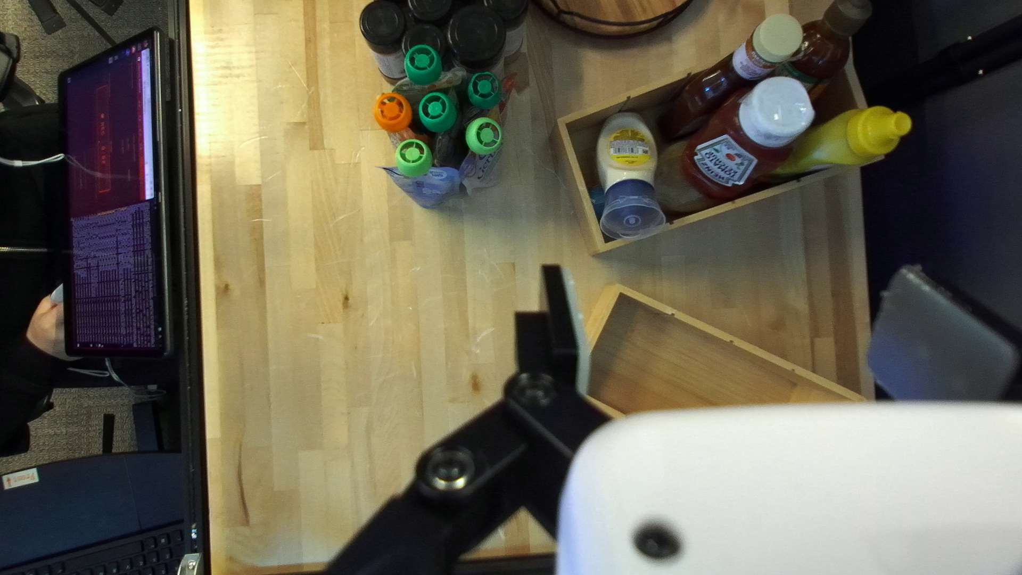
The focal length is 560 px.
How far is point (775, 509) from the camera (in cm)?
6.6
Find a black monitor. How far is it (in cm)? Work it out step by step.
Location: (111, 202)
Edges: (111, 50), (117, 356)
Apparent size = √((117 - 111)² + (356 - 50)²) = 306 px
True size ≈ 35.3 cm
Distance from the camera = focal length × true size / apparent size = 560 × 35.3 / 306 = 64.6 cm
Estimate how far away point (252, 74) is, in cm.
63.4
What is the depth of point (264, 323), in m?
0.628
